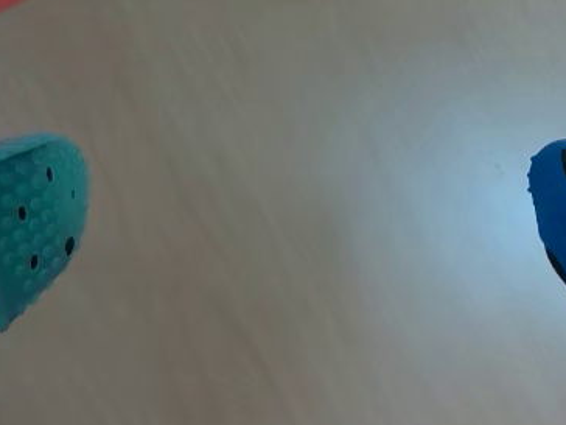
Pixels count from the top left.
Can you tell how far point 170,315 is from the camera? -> approx. 20.4 centimetres
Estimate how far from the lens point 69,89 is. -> approx. 20.5 centimetres
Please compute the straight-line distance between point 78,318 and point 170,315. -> approx. 2.8 centimetres
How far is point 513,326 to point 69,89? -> approx. 16.7 centimetres
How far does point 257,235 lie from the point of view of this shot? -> approx. 20.4 centimetres
